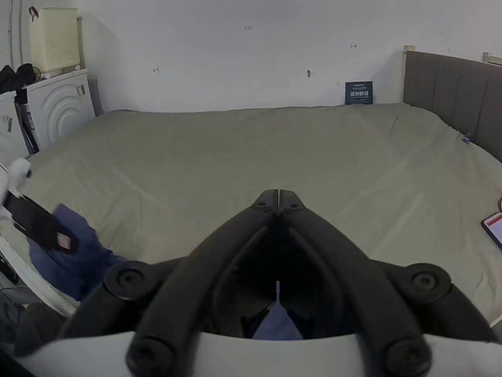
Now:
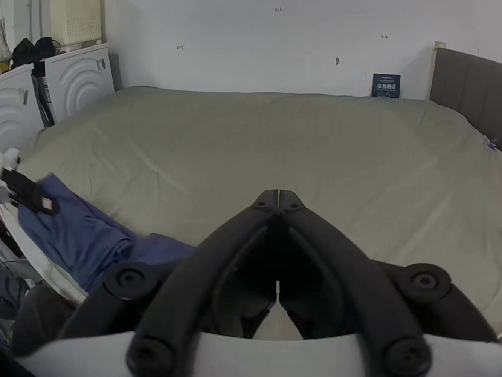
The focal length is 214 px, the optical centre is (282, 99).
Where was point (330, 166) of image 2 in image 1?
[304, 176]
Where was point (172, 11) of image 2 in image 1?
[147, 34]
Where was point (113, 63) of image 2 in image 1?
[93, 89]
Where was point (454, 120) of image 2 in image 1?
[427, 119]
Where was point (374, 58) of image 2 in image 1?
[345, 67]
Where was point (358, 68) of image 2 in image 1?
[330, 78]
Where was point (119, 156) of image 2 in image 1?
[103, 179]
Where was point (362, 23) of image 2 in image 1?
[330, 35]
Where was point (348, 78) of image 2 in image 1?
[321, 89]
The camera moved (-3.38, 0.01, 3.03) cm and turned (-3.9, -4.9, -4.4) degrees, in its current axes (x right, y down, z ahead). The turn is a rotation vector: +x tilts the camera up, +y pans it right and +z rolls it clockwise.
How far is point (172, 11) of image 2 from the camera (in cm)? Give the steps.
Same point in image 1: (147, 34)
Lens distortion: too large to triangulate
Depth by eye ≈ 118.4 cm
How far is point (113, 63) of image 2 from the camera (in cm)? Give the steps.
Same point in image 1: (93, 89)
Lens distortion: too large to triangulate
Depth by eye ≈ 136.0 cm
